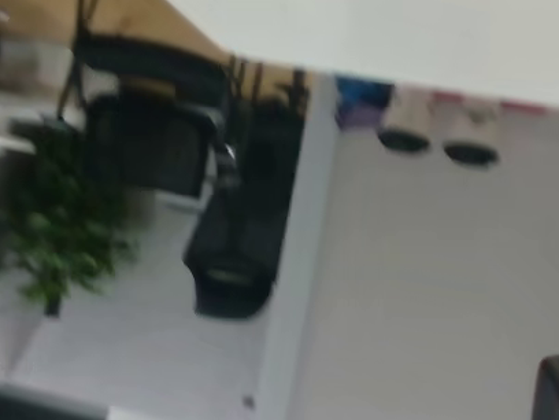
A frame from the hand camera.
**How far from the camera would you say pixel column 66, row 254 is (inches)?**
222.0

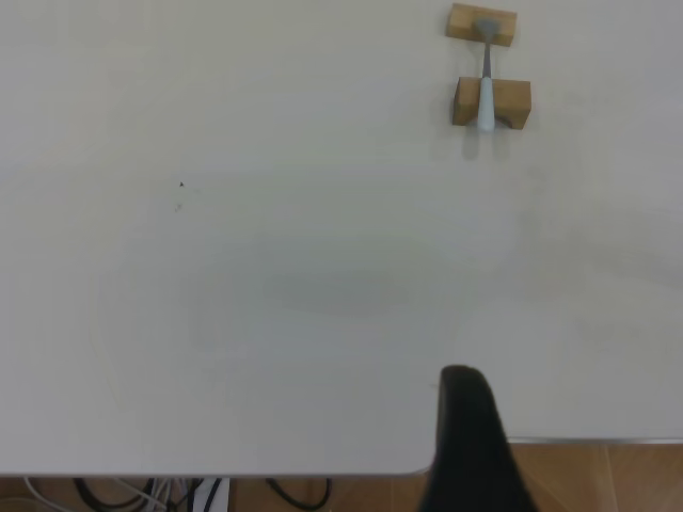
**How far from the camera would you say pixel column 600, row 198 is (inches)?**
21.4

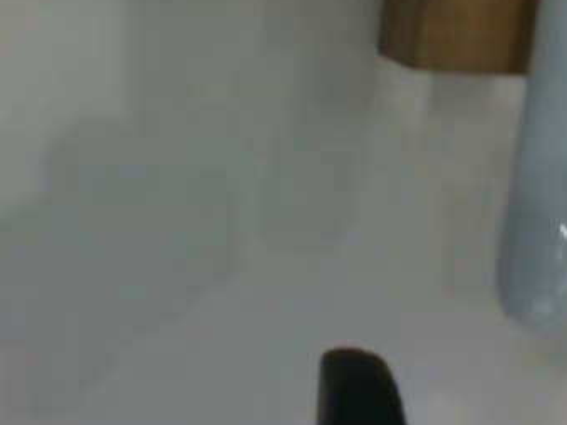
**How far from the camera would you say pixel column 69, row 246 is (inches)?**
8.1

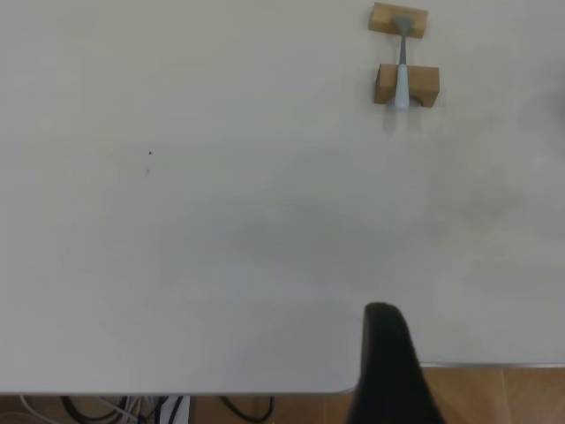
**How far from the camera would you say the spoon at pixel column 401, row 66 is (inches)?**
21.8

